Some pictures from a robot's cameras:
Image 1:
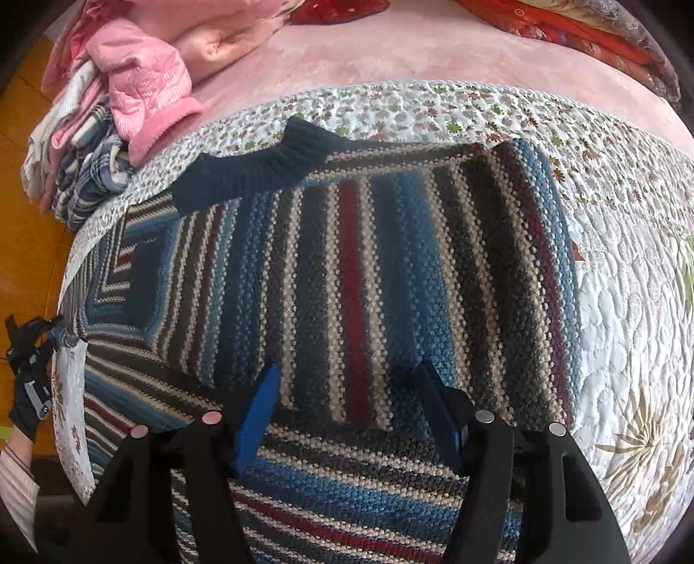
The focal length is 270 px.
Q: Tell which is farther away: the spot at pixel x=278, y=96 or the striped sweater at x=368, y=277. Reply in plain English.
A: Between the spot at pixel x=278, y=96 and the striped sweater at x=368, y=277, the greater distance from the camera belongs to the spot at pixel x=278, y=96.
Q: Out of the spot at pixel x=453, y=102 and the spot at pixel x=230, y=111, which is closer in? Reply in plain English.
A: Of the spot at pixel x=453, y=102 and the spot at pixel x=230, y=111, the camera is closer to the spot at pixel x=453, y=102.
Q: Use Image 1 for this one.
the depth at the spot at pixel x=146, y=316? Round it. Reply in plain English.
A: The camera's distance to the spot at pixel x=146, y=316 comes out to 20 cm.
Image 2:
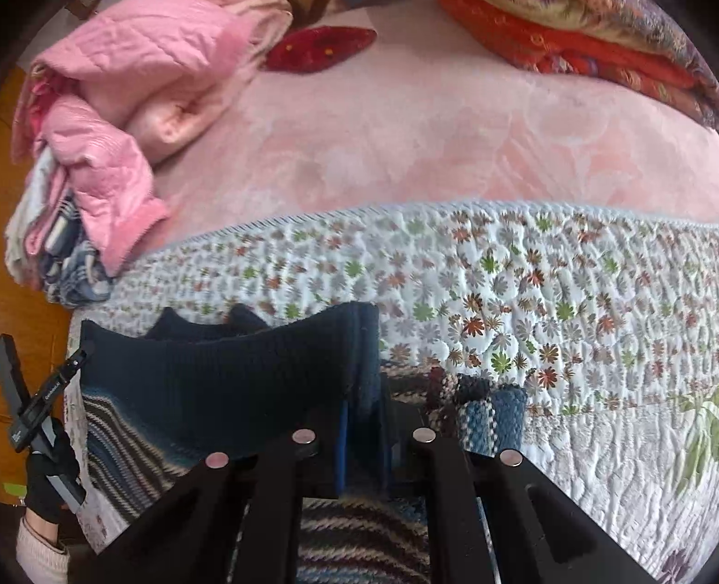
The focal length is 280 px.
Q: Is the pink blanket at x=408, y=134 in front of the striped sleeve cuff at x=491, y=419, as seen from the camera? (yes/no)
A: No
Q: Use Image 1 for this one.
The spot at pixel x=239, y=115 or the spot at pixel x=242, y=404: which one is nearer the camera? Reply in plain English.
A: Of the spot at pixel x=239, y=115 and the spot at pixel x=242, y=404, the lower depth value goes to the spot at pixel x=242, y=404.
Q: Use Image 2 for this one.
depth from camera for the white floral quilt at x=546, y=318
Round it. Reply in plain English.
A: Relative to the camera, the white floral quilt at x=546, y=318 sits at a depth of 15 cm.
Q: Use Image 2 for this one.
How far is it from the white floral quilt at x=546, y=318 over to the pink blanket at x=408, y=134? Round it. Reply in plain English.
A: The real-world distance between the white floral quilt at x=546, y=318 and the pink blanket at x=408, y=134 is approximately 21 cm.
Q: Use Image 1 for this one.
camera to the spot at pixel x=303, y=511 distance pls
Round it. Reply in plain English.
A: The spot at pixel x=303, y=511 appears at a camera distance of 13 cm.
